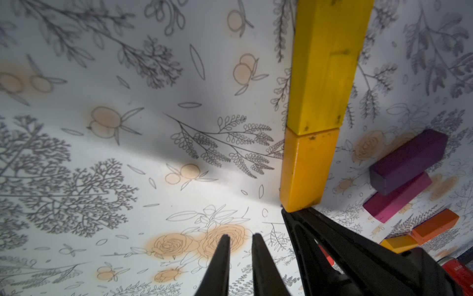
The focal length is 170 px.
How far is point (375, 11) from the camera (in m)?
0.085
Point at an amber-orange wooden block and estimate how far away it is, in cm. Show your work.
Position in the image: (307, 169)
Opposite edges: (282, 167), (328, 171)
Span in the image = sqrt((328 - 282)^2 + (171 - 167)^2) = 46 px
Physical span ≈ 3.2 cm
Depth = focal length * physical span / span in the image = 170 * 3.2 / 46 = 11.8 cm
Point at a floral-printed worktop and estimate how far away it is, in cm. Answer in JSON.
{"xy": [102, 153], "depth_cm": 8.2}
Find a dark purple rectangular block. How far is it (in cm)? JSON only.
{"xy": [409, 158], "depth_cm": 13.8}
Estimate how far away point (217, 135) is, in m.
0.095
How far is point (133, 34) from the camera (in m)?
0.065
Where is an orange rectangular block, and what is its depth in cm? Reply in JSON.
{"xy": [435, 225], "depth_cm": 24.9}
